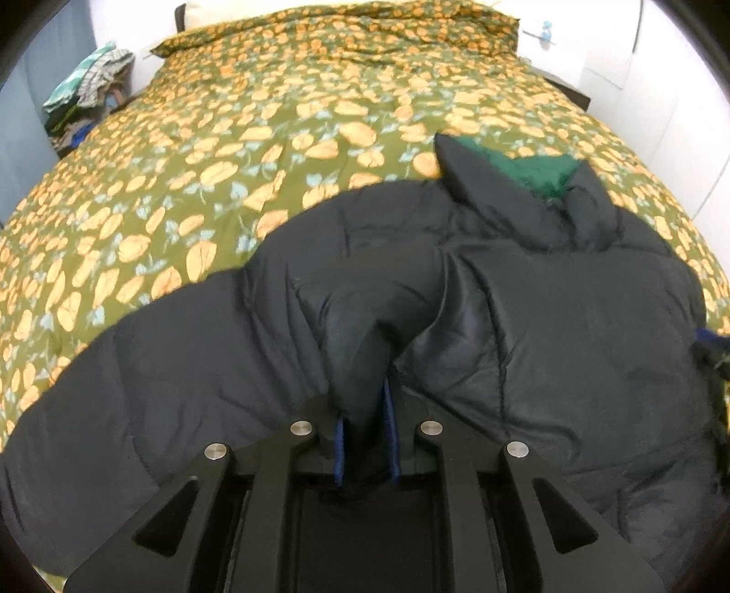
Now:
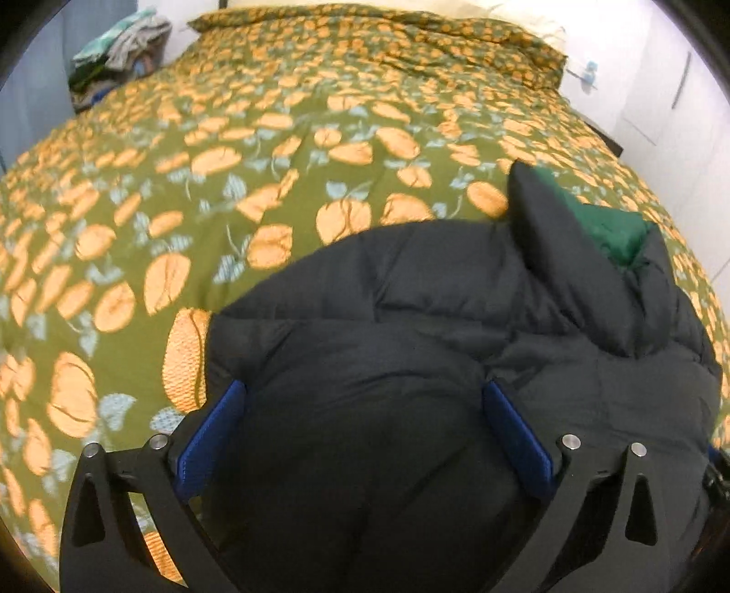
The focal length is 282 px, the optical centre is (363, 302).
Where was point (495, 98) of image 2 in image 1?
[450, 74]
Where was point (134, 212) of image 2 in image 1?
[163, 221]
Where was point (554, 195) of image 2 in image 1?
[472, 151]
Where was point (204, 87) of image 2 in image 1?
[184, 111]
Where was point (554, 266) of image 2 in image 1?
[472, 200]
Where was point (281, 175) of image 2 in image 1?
[272, 176]
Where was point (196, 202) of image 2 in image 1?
[211, 206]
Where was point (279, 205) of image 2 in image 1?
[275, 197]
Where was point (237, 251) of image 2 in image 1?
[248, 232]
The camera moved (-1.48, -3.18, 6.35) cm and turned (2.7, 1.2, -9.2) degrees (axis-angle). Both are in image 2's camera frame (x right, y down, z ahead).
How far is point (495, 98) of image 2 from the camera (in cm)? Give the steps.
In image 1: (450, 74)
Lens distortion: too large to triangulate
Depth ≈ 47.1 cm
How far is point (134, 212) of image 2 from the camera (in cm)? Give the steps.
In image 1: (163, 221)
Lens distortion: too large to triangulate
Depth ≈ 14.6 cm
